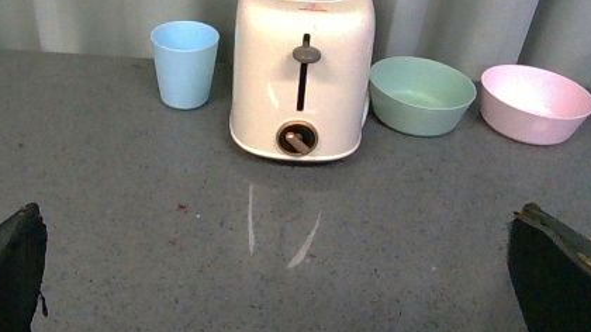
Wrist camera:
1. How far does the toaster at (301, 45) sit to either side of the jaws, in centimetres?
Right: 5.9 centimetres.
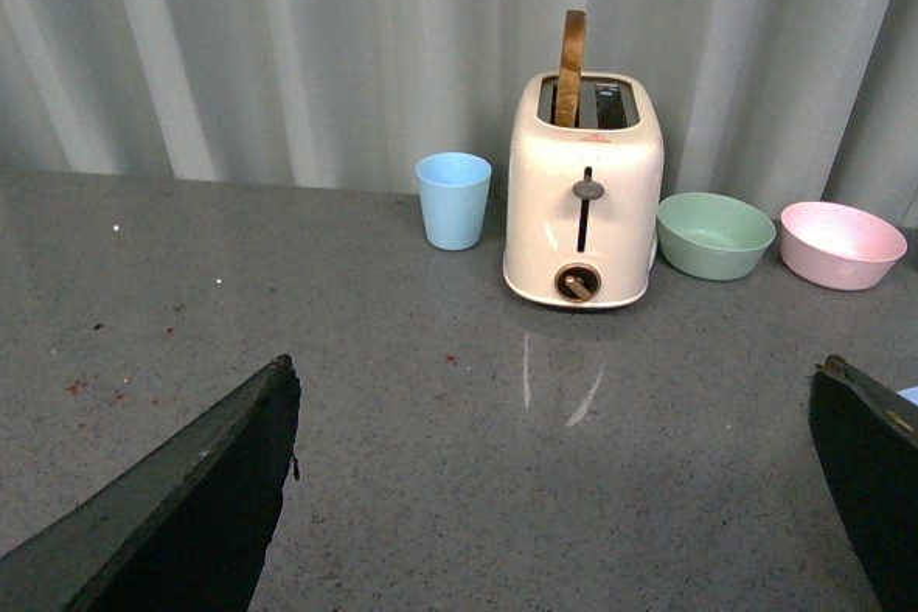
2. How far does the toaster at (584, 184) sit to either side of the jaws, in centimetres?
Right: 6.0 centimetres.
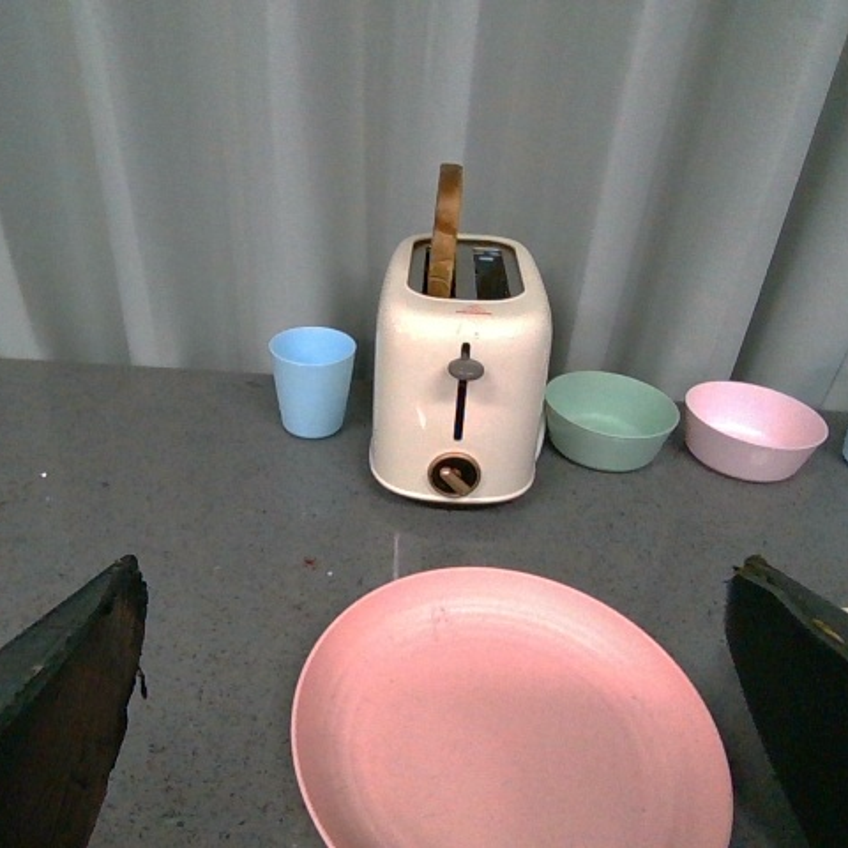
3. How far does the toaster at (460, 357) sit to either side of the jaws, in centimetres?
Right: 5.4 centimetres.
